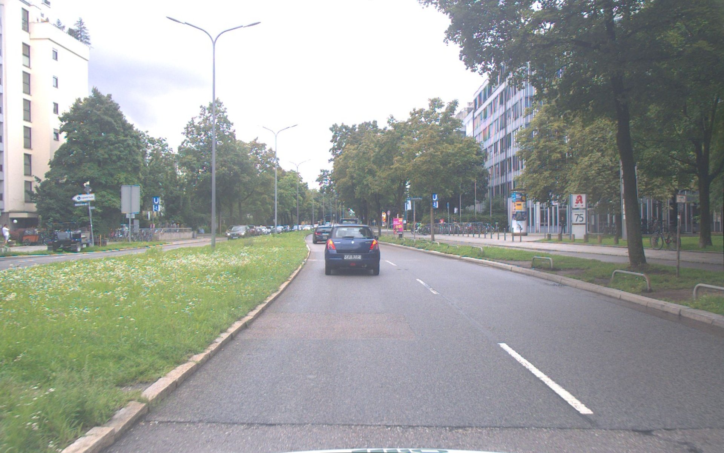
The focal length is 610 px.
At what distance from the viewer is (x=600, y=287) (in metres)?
13.9

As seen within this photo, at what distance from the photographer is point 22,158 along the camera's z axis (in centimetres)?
6490

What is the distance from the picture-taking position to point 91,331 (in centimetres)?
717

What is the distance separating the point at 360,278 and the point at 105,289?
7.66 m

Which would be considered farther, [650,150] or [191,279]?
[650,150]

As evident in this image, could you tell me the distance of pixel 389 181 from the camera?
57.1m

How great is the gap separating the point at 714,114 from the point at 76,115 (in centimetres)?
6167

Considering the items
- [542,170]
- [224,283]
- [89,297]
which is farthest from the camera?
[542,170]

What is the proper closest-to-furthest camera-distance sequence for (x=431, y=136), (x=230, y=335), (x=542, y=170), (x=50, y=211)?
(x=230, y=335) → (x=431, y=136) → (x=542, y=170) → (x=50, y=211)

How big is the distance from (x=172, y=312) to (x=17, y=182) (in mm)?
65018

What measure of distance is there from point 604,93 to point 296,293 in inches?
404

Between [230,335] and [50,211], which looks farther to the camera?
[50,211]

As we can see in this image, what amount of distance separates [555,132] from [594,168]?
10.8 meters

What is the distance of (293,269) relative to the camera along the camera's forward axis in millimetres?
17675

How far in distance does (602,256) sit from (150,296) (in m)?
18.3

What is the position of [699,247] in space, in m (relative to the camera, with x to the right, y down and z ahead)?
(13.10, 0.92, 24.05)

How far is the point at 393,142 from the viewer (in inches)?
1920

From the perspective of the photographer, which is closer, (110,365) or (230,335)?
(110,365)

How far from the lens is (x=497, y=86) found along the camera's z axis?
19.8m

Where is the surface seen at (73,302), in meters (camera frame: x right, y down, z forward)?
(-4.70, 1.21, 9.74)

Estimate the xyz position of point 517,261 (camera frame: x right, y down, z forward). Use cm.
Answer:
(567, 138, 2305)

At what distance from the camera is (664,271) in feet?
51.8

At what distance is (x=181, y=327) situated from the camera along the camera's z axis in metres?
7.50
